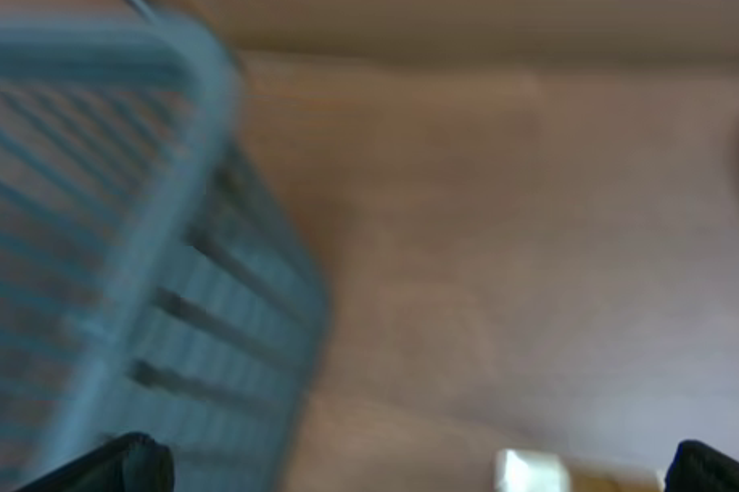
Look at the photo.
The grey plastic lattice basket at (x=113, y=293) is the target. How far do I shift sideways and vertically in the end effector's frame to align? Go 12.3 centimeters to the left and 2.7 centimeters down.
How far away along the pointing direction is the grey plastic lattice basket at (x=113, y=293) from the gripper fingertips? 11.9 centimeters forward.
